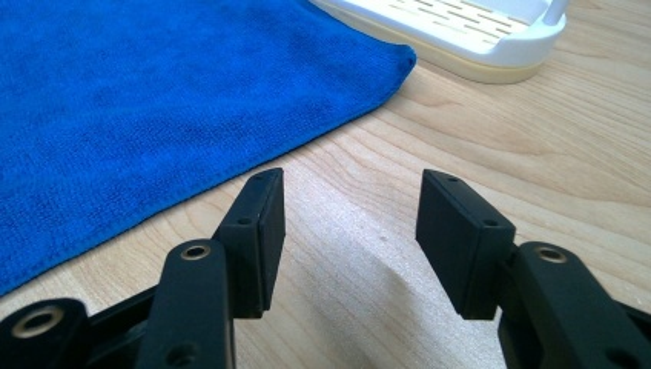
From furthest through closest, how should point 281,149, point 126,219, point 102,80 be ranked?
point 102,80, point 281,149, point 126,219

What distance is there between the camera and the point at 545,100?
0.575 feet

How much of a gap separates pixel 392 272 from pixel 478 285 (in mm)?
48

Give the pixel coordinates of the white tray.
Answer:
[469,34]

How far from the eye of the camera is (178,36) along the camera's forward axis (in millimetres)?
211

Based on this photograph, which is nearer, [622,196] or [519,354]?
[519,354]

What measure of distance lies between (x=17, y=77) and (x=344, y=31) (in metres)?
0.187

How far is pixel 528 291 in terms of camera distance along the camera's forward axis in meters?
0.061

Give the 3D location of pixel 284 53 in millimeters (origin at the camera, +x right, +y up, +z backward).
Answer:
(-24, 78, -197)

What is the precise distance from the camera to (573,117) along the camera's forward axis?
0.551 ft

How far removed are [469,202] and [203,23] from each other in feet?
0.694

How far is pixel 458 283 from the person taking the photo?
0.256 feet

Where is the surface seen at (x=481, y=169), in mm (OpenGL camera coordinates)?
(69, 6, -148)

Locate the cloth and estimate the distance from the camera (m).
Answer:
[115,100], 0.173 m

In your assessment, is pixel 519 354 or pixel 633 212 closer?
pixel 519 354

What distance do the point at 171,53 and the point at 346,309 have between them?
0.588 ft

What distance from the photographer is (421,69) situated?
19.0 cm

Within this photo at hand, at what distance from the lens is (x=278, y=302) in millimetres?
114

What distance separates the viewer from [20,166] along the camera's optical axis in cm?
14.7
